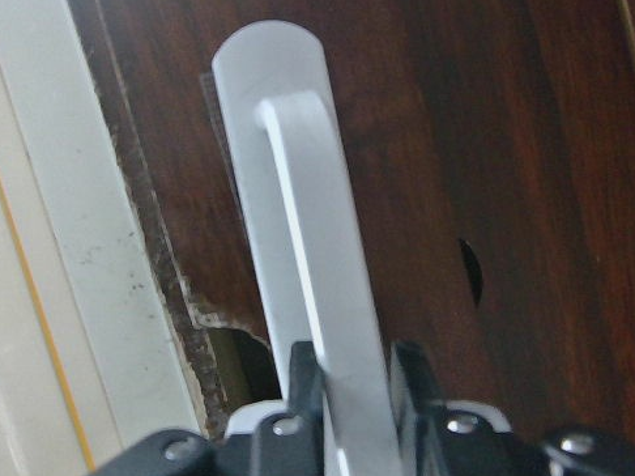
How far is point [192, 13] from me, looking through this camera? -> ~0.174 metres
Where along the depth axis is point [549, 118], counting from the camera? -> ~0.226 metres
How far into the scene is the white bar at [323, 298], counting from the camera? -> ~0.136 metres
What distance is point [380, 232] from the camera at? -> ~0.173 metres
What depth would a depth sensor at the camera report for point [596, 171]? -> ~0.229 metres
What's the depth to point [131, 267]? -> ~0.215 metres
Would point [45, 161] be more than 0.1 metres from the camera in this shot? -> yes
